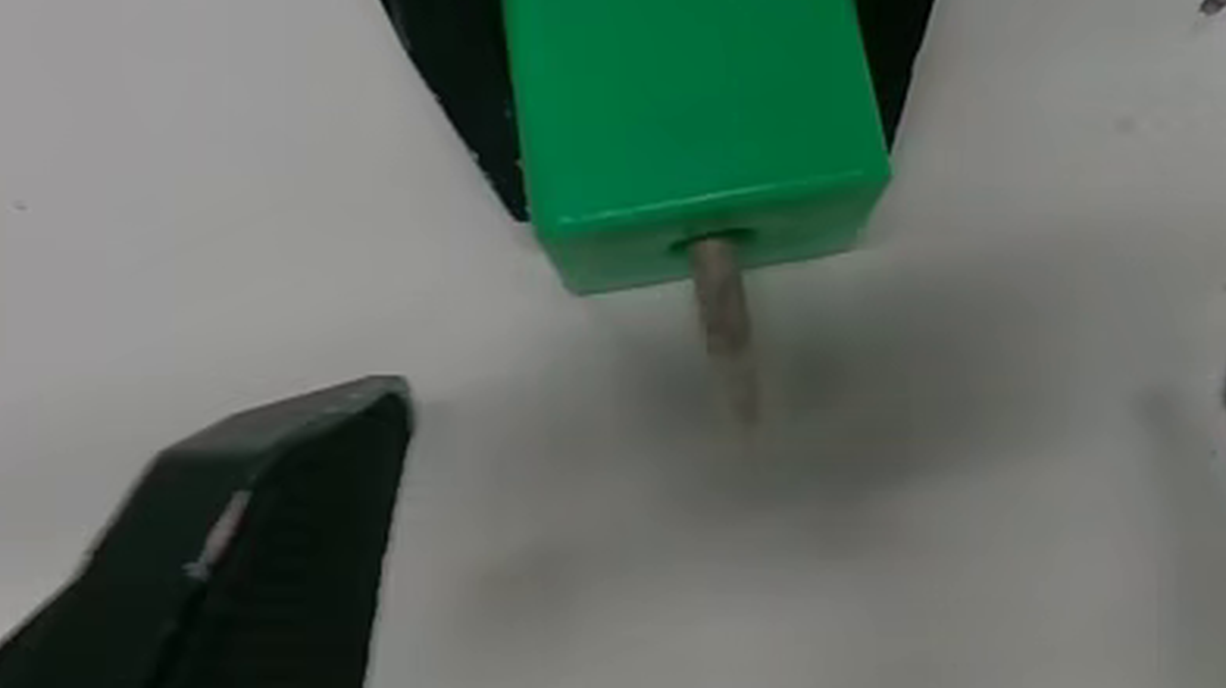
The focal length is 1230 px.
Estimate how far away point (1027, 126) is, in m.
0.119
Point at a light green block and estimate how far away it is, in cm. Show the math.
Location: (683, 29)
Endpoints: (516, 101), (862, 45)
Span in pixels = √((862 - 516)² + (101 - 45)²) = 351 px
Actual span ≈ 2.8 cm
Distance = focal length · actual span / span in pixels = 1230 · 2.8 / 351 = 9.8 cm
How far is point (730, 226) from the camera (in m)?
0.099
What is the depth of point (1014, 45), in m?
0.120
